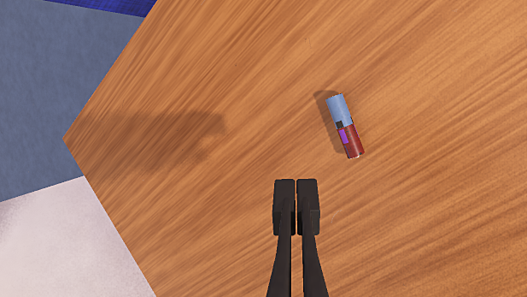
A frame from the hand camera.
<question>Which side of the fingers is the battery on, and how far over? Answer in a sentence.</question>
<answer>The left/right displacement of the battery relative to the tool tip is 3.9 cm right.</answer>
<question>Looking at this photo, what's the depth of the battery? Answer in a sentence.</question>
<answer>The battery sits 23.2 cm from the camera.</answer>
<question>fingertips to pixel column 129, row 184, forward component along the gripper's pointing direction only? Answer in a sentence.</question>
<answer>The along-axis distance from the fingertips to pixel column 129, row 184 works out to 15.8 cm.</answer>
